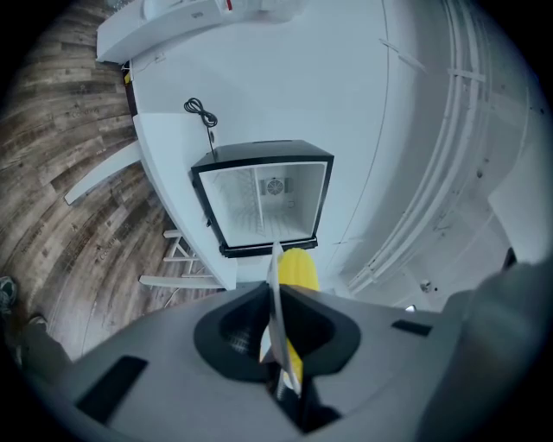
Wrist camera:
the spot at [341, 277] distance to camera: 2903 millimetres
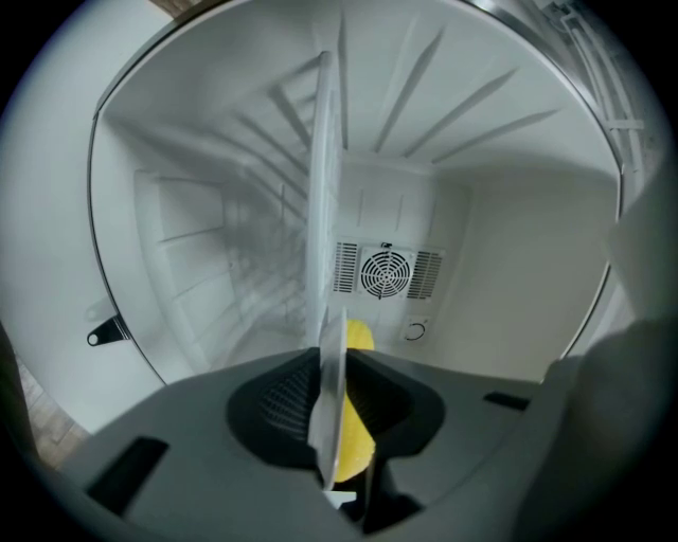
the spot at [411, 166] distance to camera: 192 millimetres
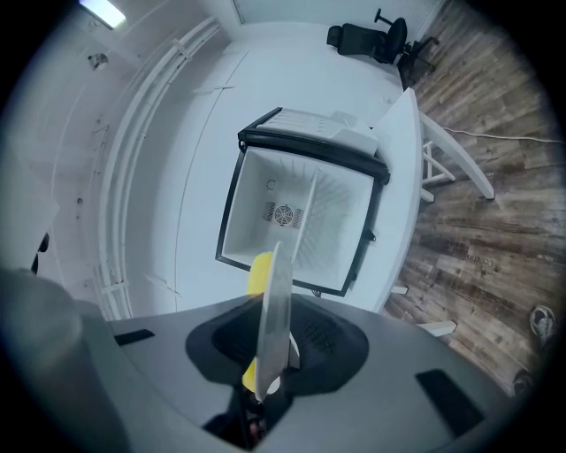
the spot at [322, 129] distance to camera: 419 millimetres
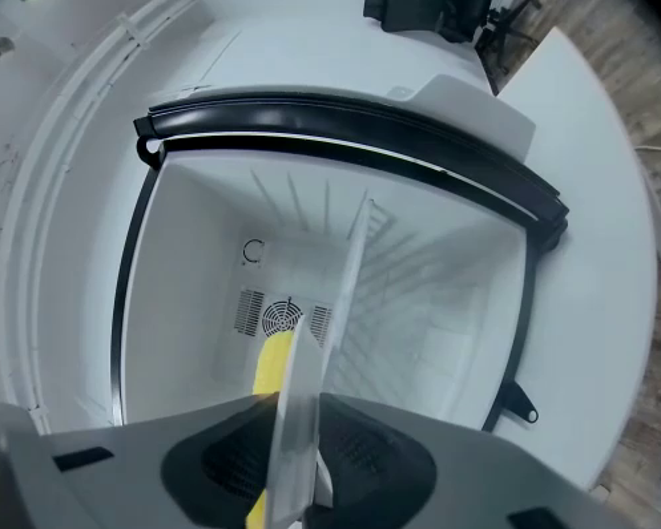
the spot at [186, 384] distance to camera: 255 millimetres
